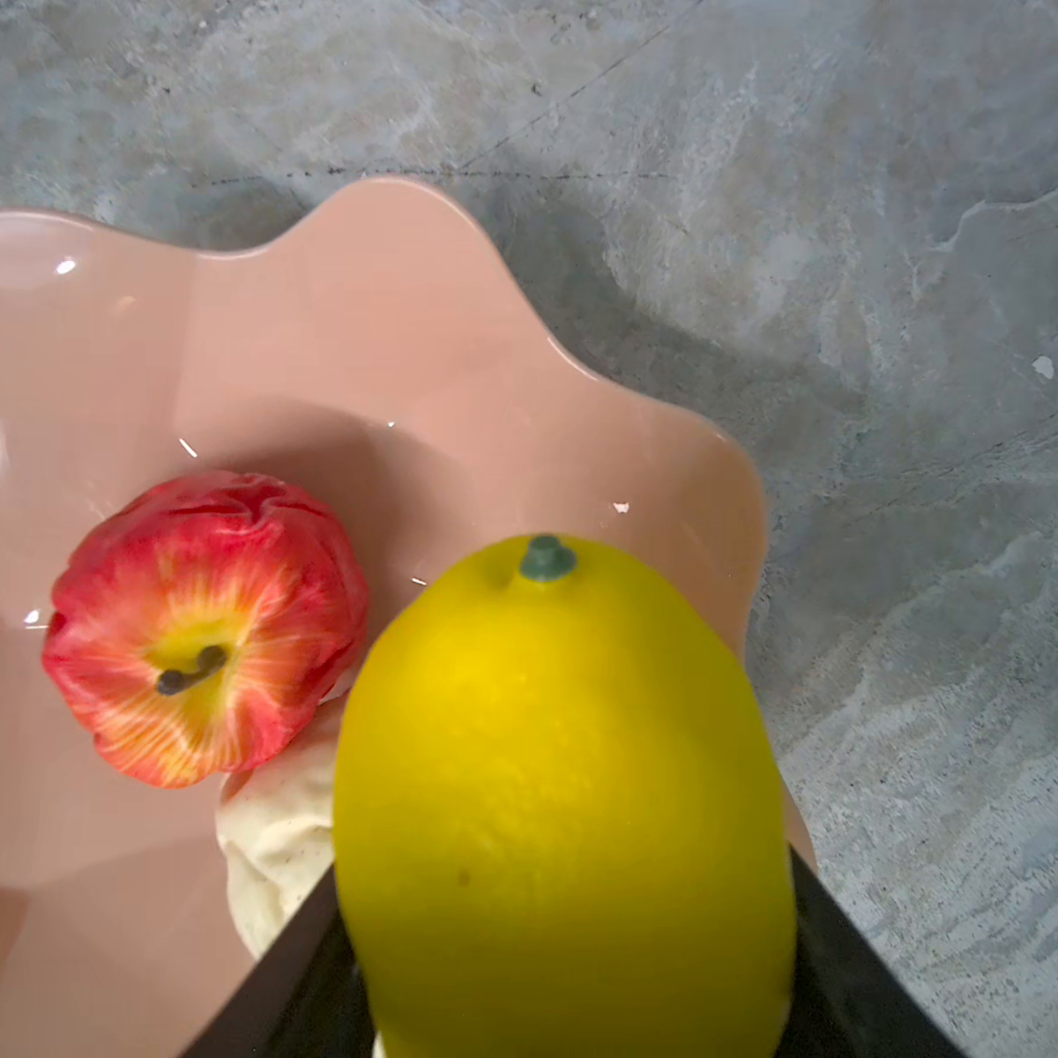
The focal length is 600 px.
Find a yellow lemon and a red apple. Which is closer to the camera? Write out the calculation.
Yellow lemon: pixel (561, 846), depth ≈ 6.1 cm
Red apple: pixel (208, 592), depth ≈ 12.5 cm
Comparison: 6.1 < 12.5
Answer: yellow lemon
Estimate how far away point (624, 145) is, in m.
0.21
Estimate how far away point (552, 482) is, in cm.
16.9
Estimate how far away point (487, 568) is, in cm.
7.5
